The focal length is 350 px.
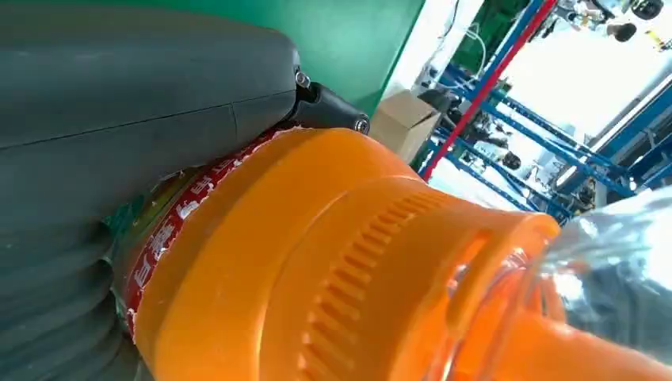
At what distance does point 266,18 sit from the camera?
0.401m
